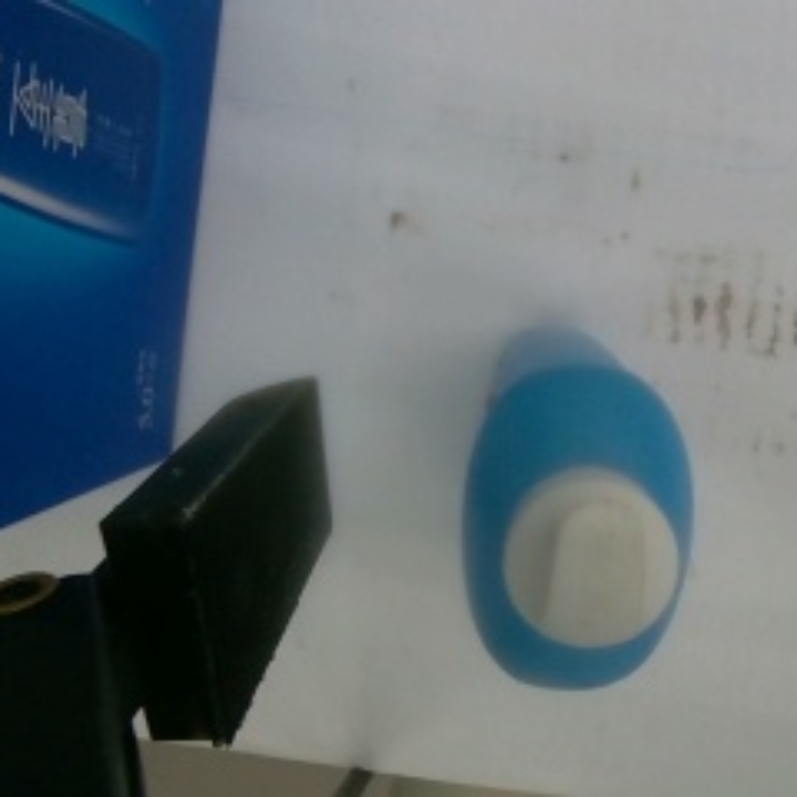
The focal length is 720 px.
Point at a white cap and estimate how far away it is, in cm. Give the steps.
Position in the image: (592, 542)
Opposite edges: (592, 469), (592, 645)
Size in pixels = 645 - 469 = 176 px
Physical size: about 3.2 cm
Distance from the camera = focal length * physical size / size in pixels = 720 * 3.2 / 176 = 13.1 cm
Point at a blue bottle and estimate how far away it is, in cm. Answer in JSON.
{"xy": [576, 503], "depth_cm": 12.9}
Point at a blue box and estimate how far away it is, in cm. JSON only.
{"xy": [28, 157], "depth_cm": 19.5}
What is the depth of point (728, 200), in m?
0.306
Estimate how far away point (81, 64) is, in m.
0.210
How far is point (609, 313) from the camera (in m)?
0.312
